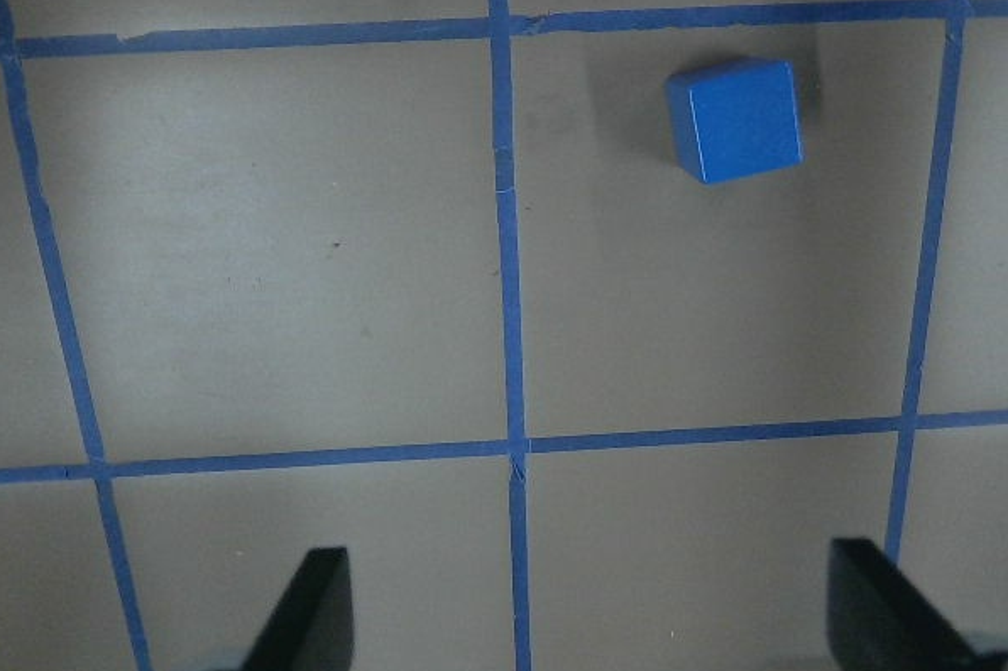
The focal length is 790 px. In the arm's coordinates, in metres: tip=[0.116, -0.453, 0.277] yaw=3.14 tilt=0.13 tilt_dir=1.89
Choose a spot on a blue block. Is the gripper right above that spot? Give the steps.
Blue block: at (734, 109)
Spot straight below the gripper: (526, 262)
Gap right in the image ≈ 0.097 m
Gap up in the image ≈ 0.082 m
Image right, in the arm's axes = (cos(yaw), sin(yaw)) = (cos(3.14), sin(3.14)) = (-1.000, 0.002)
Image up, in the arm's axes = (-sin(yaw), cos(yaw)) = (-0.002, -1.000)
Move = gap right * image right + gap up * image up = 0.097 * (-1.000, 0.002) + 0.082 * (-0.002, -1.000) = (-0.097, -0.082) m
Goal = tip + move = (0.116, -0.453) + (-0.097, -0.082) = (0.019, -0.535) m
Distance to move = sqrt((-0.097)^2 + (-0.082)^2) = 0.127 m
Lined up (within 0.02 m)? 0.127 >= 0.02, so no
